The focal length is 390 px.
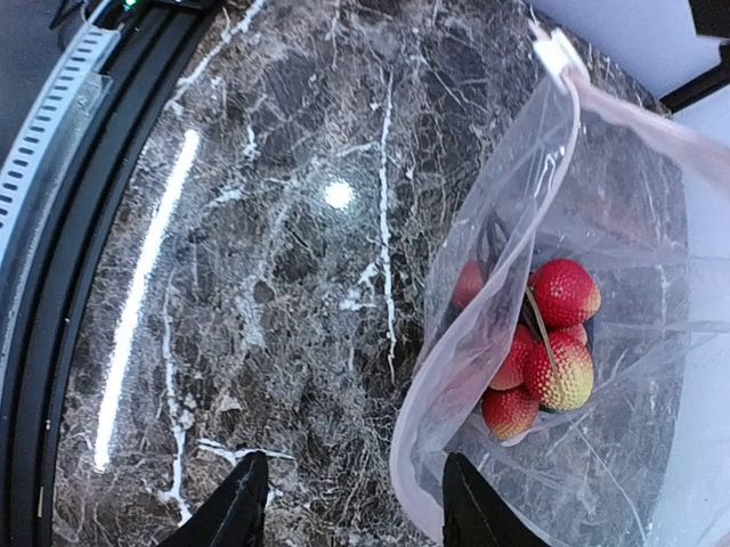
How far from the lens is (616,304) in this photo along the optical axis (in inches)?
15.00

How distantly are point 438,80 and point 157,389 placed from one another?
0.376 meters

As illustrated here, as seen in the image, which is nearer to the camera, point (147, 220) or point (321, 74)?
point (147, 220)

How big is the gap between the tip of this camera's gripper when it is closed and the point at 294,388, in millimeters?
190

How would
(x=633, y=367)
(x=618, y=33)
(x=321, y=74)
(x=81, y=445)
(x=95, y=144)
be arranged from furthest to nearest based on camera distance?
(x=618, y=33) > (x=633, y=367) > (x=321, y=74) > (x=95, y=144) > (x=81, y=445)

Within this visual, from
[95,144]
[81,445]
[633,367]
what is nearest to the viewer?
[81,445]

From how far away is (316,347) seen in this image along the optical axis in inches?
11.22

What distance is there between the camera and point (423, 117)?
1.127 ft

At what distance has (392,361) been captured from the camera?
29.9cm

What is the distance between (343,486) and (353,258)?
0.180 m

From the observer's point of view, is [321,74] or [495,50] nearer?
[321,74]

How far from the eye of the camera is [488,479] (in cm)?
30.7

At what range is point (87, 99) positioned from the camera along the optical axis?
0.846 feet

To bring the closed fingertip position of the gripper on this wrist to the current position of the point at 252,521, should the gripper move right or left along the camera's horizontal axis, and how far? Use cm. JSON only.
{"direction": "left", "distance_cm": 2.5}

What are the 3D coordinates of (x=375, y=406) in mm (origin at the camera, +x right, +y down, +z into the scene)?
(17, 102, 290)

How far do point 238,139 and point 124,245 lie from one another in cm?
12.2

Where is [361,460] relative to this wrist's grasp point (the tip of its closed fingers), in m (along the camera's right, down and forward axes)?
(0.005, 0.093, 0.187)

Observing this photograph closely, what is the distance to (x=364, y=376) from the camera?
29.1cm

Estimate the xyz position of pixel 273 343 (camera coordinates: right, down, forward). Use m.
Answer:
(-0.059, 0.050, 0.277)

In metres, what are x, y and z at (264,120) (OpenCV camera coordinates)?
(-0.075, -0.127, 0.301)

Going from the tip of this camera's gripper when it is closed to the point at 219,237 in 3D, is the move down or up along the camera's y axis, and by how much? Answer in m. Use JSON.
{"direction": "up", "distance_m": 0.079}

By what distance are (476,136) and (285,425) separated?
314 mm

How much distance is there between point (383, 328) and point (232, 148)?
0.611 ft

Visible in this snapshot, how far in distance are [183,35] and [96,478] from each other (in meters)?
0.382

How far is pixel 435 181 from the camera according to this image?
1.100 ft

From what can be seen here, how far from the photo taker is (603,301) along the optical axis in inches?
14.77

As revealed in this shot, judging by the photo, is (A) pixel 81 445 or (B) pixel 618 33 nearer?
(A) pixel 81 445
